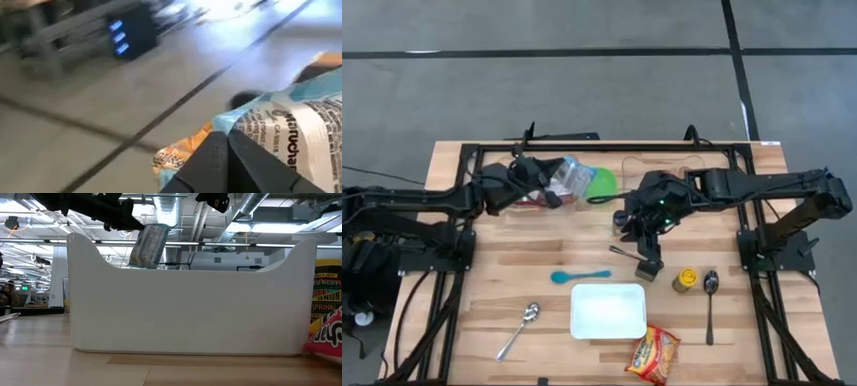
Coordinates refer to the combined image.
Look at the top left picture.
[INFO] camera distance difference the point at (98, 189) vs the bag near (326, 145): 76.6 inches
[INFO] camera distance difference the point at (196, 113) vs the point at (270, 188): 97.4 inches
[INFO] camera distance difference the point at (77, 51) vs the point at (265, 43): 42.8 inches
